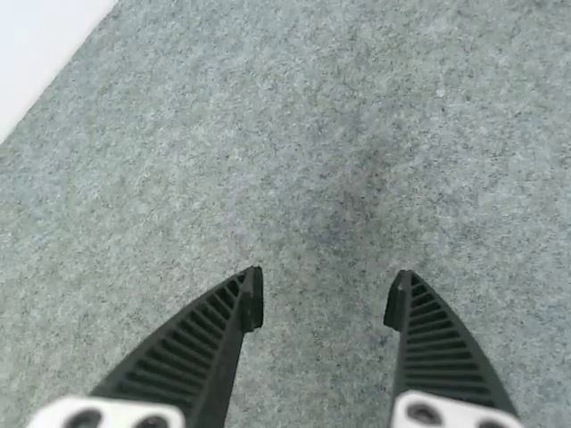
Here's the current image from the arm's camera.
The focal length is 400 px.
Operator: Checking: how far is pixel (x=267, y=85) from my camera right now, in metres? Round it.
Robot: Its depth is about 0.28 m.
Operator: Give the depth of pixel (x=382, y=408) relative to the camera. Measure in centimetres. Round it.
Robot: I'd estimate 19 cm.
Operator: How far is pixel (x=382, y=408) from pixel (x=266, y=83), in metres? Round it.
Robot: ~0.22 m
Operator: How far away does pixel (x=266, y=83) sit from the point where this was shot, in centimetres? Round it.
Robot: Depth: 28 cm.
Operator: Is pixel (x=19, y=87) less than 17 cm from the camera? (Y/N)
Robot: N.
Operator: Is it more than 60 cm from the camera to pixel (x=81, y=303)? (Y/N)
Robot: N.
